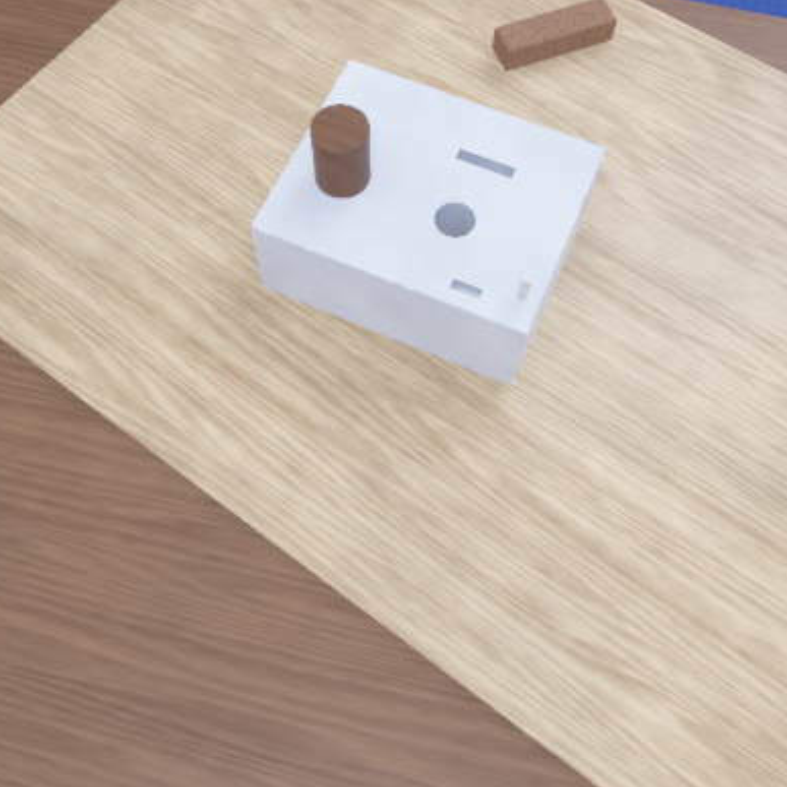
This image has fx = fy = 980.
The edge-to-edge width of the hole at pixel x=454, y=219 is 1.7 cm.
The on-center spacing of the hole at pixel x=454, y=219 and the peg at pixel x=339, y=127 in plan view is 5.1 cm.
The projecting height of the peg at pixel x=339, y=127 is 3.1 cm.
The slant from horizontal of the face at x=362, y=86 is 0°.
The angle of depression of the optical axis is 67°.
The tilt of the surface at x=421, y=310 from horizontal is 90°.
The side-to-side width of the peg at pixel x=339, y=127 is 2.3 cm.
